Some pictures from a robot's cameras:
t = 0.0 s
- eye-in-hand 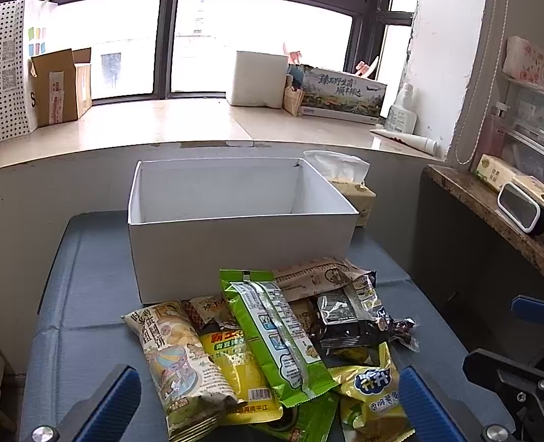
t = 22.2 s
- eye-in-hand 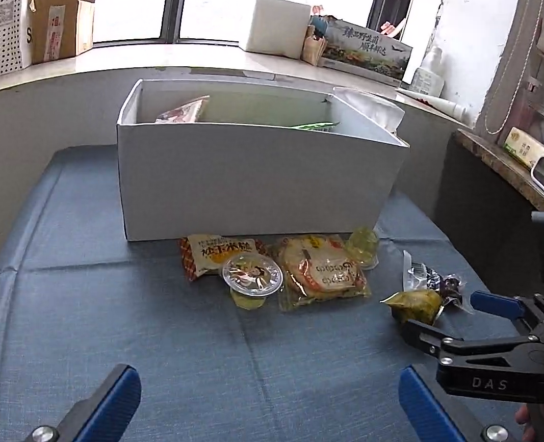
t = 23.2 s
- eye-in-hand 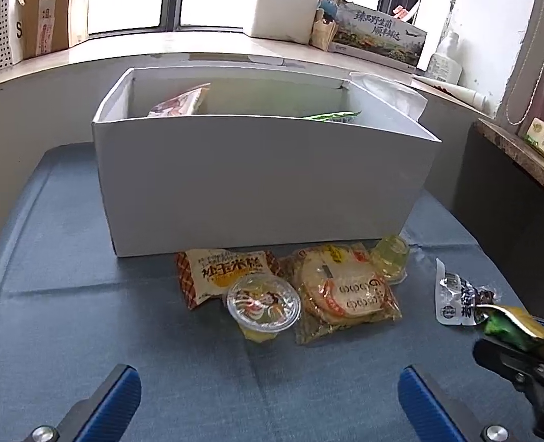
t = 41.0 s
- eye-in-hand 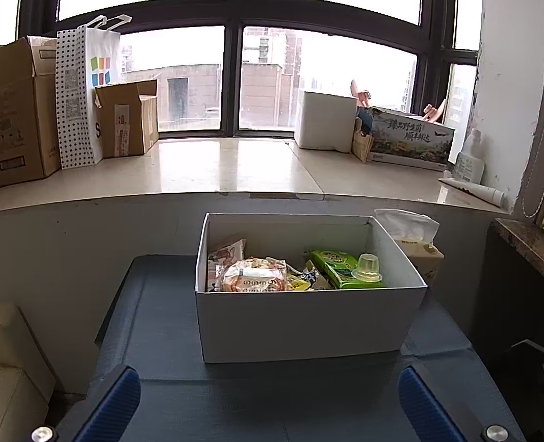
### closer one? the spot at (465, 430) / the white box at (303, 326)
the spot at (465, 430)

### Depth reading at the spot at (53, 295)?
approximately 61 cm

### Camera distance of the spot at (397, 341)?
approximately 40 cm

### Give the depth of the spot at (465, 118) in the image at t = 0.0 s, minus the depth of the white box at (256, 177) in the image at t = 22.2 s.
43 cm

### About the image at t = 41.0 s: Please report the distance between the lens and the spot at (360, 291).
approximately 35 cm

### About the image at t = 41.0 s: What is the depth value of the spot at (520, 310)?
approximately 86 cm

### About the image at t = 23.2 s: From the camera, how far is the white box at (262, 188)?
approximately 24 cm

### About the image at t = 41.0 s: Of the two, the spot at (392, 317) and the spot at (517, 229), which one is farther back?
the spot at (517, 229)

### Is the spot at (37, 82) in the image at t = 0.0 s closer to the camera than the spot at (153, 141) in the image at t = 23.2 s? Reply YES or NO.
NO

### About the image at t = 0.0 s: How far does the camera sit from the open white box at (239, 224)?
approximately 36 cm

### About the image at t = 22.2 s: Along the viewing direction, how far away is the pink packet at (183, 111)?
approximately 37 cm

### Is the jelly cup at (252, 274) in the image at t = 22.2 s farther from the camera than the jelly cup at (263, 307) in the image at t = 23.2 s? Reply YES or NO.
YES

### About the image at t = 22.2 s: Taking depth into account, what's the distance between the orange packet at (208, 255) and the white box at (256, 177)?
approximately 8 cm

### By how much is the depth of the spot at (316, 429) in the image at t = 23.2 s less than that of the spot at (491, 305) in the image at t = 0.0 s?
94 cm

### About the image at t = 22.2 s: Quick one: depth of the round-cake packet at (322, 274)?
approximately 28 cm

